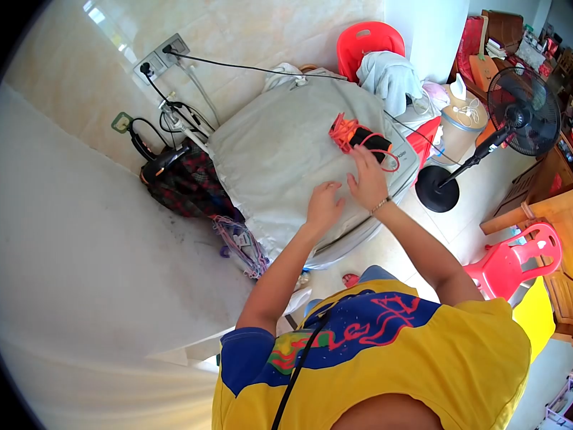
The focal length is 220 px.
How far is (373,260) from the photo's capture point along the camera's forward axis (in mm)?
1312

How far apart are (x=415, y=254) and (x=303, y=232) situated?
23.7 cm

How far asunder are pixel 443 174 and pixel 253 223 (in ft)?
4.617

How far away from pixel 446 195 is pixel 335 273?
97.2cm

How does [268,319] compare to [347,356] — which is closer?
[347,356]

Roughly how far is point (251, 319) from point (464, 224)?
1549mm

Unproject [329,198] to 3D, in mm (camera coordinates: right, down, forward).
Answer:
(92, -36, 467)

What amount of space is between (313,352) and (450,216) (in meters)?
1.498

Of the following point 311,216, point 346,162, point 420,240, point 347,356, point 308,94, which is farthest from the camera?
point 308,94

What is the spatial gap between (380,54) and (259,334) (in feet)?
2.752

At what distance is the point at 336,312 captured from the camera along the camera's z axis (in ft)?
1.269

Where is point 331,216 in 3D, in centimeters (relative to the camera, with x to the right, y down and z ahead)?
(9.6, 0.4, 46.7)

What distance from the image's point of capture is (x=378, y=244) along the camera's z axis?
1288 mm

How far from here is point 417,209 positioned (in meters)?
1.345

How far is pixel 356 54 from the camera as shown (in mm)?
681

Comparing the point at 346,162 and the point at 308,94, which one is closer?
the point at 346,162

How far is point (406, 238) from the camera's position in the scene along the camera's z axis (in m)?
0.402

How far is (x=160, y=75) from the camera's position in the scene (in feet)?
1.718

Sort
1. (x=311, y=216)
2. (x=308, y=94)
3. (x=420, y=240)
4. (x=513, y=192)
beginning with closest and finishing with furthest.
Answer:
(x=420, y=240)
(x=311, y=216)
(x=308, y=94)
(x=513, y=192)

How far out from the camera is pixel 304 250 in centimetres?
43.7

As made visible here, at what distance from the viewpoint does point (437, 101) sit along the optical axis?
2.894 feet

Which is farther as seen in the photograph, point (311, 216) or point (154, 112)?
point (154, 112)

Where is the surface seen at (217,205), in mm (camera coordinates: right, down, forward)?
(-368, -50, 1132)
